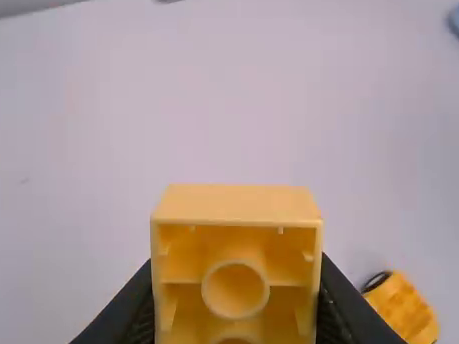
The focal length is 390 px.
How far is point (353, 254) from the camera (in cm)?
35.9
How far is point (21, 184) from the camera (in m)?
0.321
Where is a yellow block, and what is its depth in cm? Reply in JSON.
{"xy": [235, 235], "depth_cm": 8.2}
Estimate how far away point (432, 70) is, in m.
0.512
